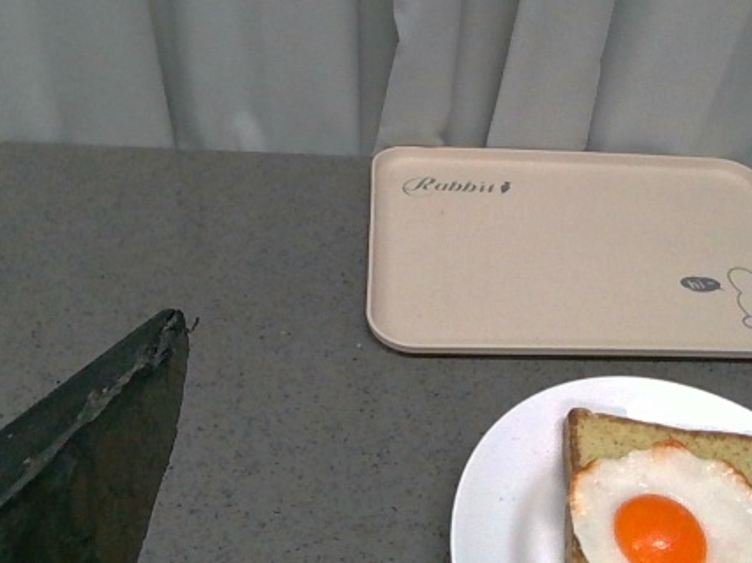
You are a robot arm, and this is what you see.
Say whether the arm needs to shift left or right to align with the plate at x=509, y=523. right
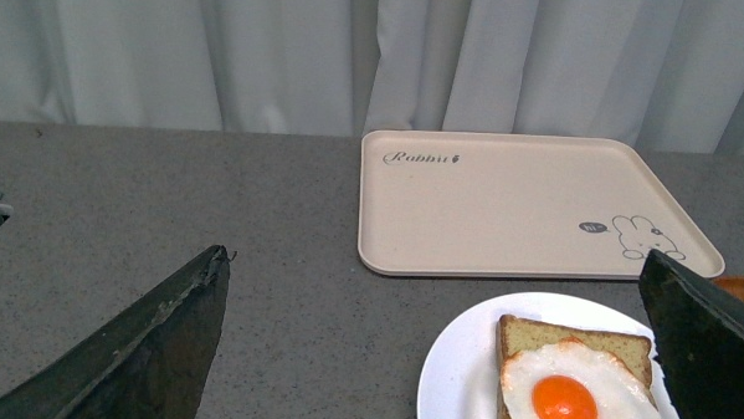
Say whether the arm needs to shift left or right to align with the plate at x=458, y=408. right
